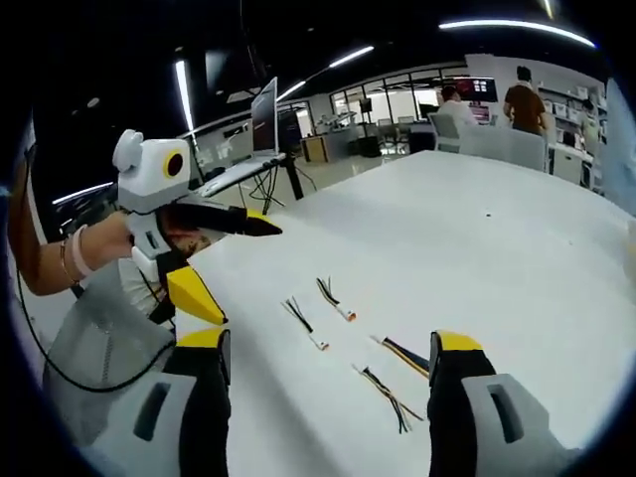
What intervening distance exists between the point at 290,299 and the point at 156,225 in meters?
0.205

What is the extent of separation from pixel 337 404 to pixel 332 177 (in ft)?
11.278

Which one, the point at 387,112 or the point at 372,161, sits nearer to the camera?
the point at 372,161

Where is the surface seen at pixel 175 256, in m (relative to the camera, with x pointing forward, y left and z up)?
(0.116, 0.102, -0.010)

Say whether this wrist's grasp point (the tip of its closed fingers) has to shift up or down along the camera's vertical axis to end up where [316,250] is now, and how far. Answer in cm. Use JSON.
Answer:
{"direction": "up", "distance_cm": 3.9}

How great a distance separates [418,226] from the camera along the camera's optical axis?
1.207 feet

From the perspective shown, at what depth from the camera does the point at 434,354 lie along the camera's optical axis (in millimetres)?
83

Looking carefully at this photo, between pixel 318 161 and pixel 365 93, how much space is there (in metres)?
2.257

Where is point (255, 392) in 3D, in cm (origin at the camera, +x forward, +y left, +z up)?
(17.5, 7.4, -16.2)

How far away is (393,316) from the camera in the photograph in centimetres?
22.6

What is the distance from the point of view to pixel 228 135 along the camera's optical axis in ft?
15.284

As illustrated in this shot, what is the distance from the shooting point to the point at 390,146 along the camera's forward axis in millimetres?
4228

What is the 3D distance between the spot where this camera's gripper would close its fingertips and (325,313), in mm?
133

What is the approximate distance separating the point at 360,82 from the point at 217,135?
13.411ft

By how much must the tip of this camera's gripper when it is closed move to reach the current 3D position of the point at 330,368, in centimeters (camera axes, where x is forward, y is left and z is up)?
(6.1, 0.5, -7.5)

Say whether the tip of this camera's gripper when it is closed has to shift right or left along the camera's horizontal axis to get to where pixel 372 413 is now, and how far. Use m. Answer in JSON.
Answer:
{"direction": "right", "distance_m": 0.031}

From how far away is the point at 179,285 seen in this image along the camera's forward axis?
4.06 inches

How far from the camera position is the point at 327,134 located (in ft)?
14.104

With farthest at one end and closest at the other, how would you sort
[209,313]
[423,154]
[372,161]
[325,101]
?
1. [325,101]
2. [372,161]
3. [423,154]
4. [209,313]

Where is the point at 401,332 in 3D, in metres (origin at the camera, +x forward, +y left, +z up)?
(0.204, -0.084, -0.099)

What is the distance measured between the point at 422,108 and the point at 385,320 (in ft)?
13.837

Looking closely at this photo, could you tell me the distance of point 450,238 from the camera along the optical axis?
31.4cm

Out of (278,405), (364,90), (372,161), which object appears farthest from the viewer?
(364,90)

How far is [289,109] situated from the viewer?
5059 millimetres

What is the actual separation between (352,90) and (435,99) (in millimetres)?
2370

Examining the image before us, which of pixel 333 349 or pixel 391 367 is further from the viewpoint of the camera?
pixel 333 349

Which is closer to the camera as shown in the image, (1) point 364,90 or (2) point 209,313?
(2) point 209,313
